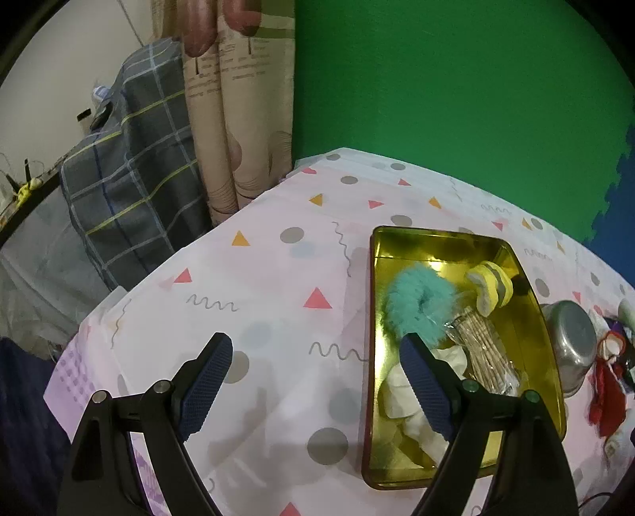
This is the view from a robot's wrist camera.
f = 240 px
(1) Check if the point at 302,316 is closer to camera than the point at 296,223. (yes/no)
Solution: yes
(2) Is the camera closer to the point at 116,241 than to the point at 285,450? (yes/no)
Solution: no
(3) Report the depth value at the point at 344,70. In inches, please.
Solution: 16.3 inches, roughly.
(4) Distance of the point at 430,212 from camera < 20 inches? (yes/no)
Solution: yes
(5) Compute the depth of the point at 144,311 in camera coordinates. In inches, please.
Solution: I'd say 9.4 inches.
(6) Length of the straight line joining the point at 116,241 and the point at 430,212? In inches, please.
Solution: About 28.3 inches, straight-line.
(7) Checking: how far is the point at 302,316 from the point at 344,70? In inches, please.
Solution: Straight line: 20.9 inches.
